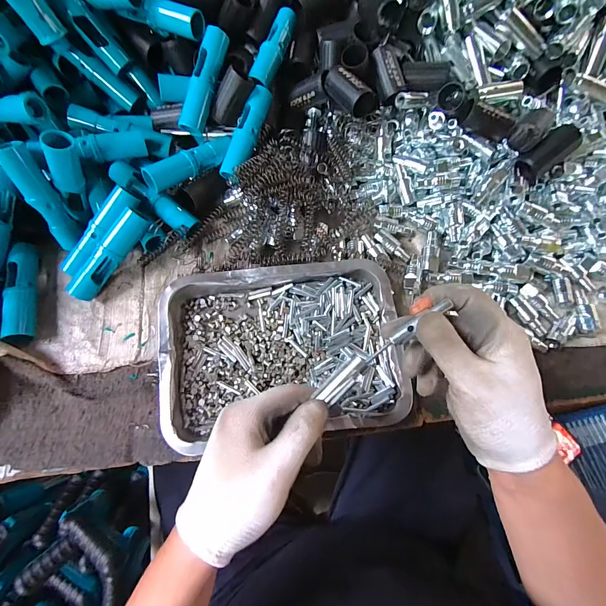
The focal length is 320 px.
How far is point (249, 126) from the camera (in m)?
0.39
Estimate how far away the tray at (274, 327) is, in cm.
35.1
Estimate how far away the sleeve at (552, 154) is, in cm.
37.8
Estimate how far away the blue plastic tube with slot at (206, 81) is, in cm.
39.5
